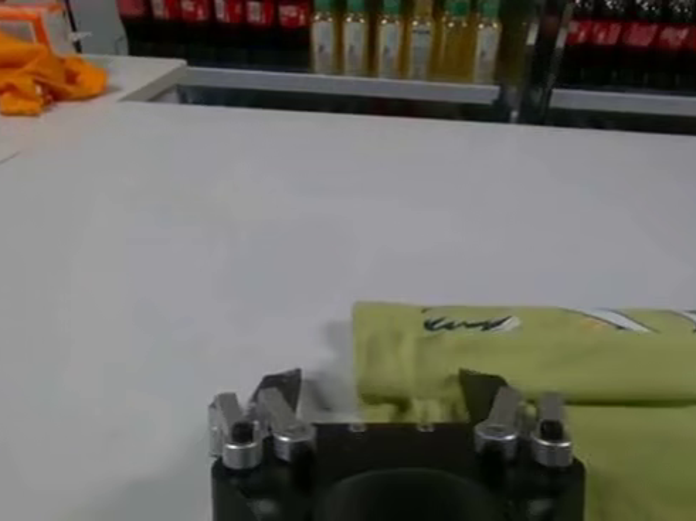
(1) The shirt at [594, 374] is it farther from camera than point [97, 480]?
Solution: Yes
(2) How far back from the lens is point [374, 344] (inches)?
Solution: 9.4 inches or so.
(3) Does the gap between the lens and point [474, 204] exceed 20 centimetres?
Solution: Yes
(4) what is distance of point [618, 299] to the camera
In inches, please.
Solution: Roughly 12.1 inches.
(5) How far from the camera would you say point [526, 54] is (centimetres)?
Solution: The camera is 93.8 centimetres from point [526, 54].
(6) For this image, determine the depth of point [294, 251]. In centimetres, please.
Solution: About 33.5 centimetres.
